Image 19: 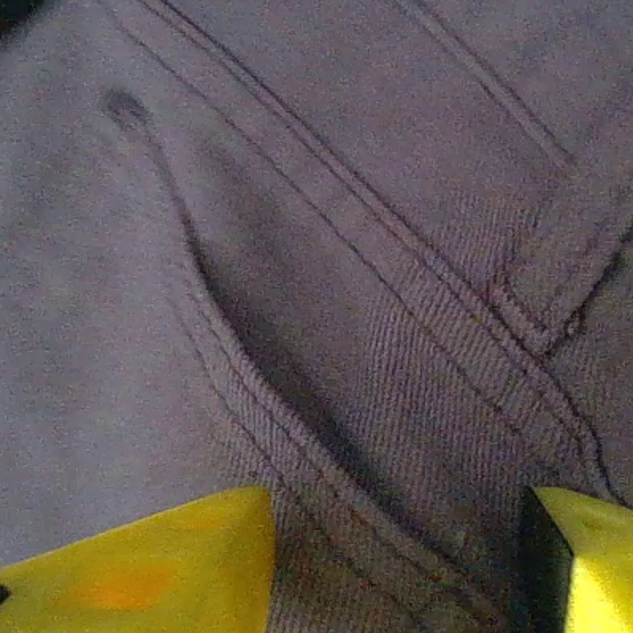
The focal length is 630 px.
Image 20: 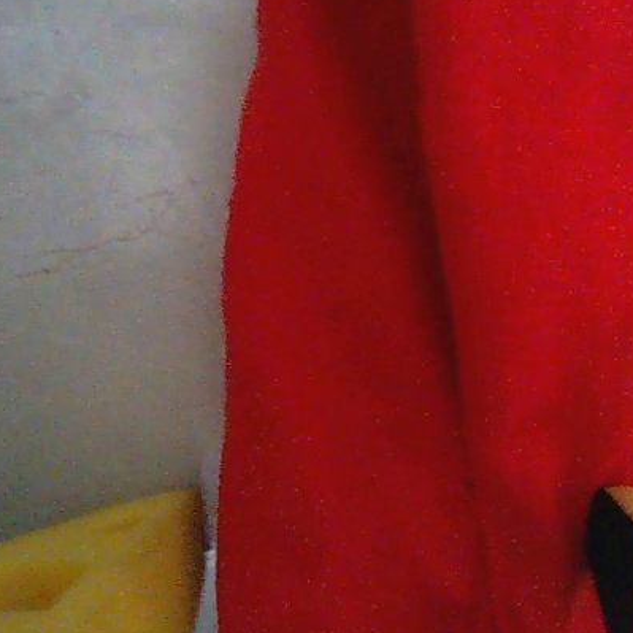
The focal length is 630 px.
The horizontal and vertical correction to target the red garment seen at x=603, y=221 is 2.6cm right and 4.4cm up.
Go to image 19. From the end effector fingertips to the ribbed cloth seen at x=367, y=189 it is 5.3cm.
